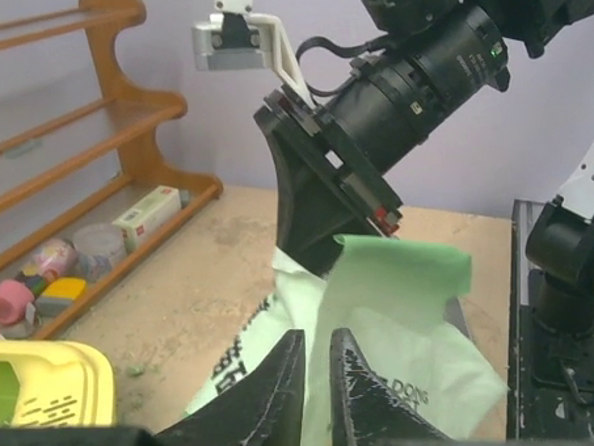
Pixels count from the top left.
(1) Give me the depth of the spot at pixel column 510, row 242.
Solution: 71.7 cm
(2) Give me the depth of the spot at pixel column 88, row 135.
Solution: 76.0 cm
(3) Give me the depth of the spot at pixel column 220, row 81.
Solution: 87.5 cm
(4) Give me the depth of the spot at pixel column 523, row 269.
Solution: 65.2 cm
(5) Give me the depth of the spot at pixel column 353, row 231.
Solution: 31.6 cm
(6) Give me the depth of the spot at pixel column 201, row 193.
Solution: 87.9 cm
